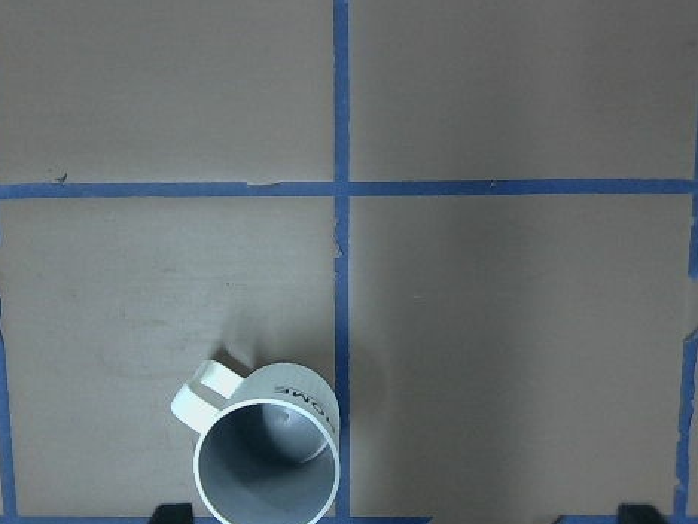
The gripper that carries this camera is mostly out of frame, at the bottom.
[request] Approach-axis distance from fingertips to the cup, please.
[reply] 31.7 cm.
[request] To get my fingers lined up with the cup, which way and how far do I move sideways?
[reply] 6.7 cm to the left.
